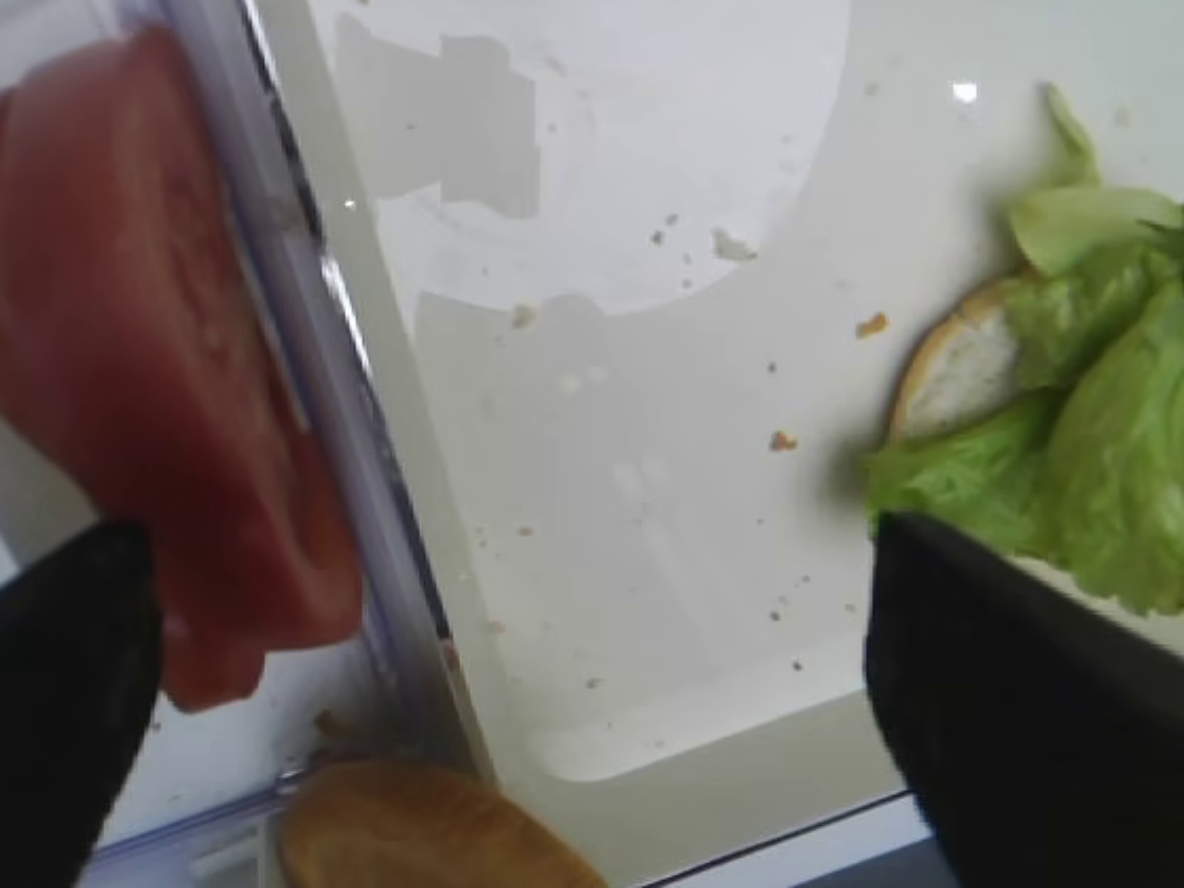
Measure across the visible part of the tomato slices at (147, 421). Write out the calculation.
Real size ≈ 9.0 cm
Edges: (26, 76), (244, 696)
Apparent size = sqrt((244 - 26)^2 + (696 - 76)^2) = 657 px
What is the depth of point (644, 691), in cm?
24.8
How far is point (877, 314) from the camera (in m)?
0.220
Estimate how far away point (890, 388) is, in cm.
22.8
